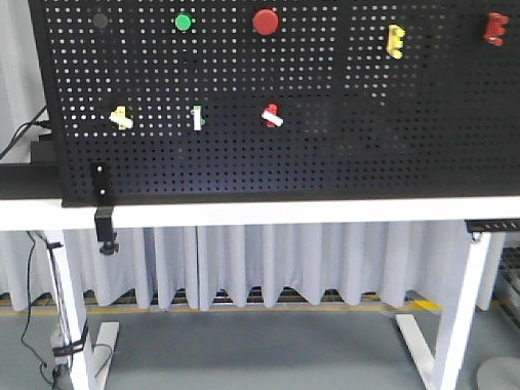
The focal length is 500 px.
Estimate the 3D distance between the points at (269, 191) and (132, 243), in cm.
102.5
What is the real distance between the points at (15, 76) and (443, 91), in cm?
130.7
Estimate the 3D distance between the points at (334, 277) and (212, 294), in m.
0.47
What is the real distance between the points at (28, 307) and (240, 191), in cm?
132.2
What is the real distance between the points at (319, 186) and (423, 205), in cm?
20.0
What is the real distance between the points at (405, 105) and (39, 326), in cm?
159.5
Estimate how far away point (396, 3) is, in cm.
80.6
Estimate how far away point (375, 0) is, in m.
0.80
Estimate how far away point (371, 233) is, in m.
1.84
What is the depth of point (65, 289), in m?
1.32
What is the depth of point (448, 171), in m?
0.94
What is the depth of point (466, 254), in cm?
132.0
